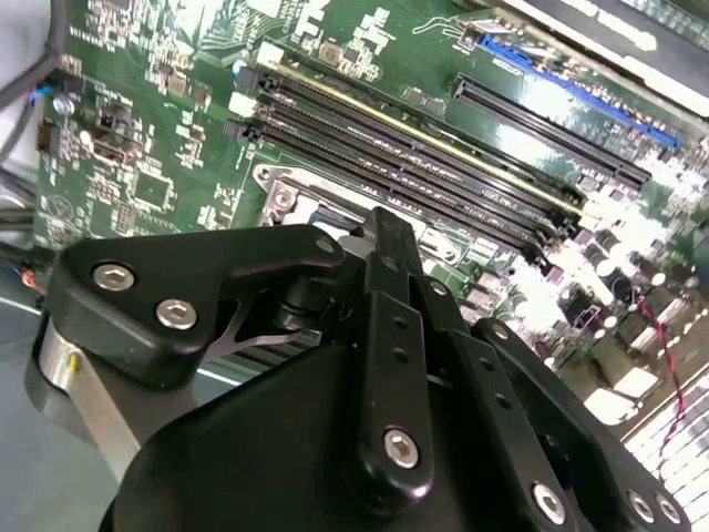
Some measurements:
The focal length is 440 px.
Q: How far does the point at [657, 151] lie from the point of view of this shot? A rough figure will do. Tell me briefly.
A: Its depth is about 18 cm.
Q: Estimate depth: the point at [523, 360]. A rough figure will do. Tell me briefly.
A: The depth is 11 cm.
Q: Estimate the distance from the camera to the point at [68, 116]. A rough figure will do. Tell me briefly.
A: That's 19 cm.
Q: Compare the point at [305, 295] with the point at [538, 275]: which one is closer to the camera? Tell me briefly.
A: Should be the point at [305, 295].
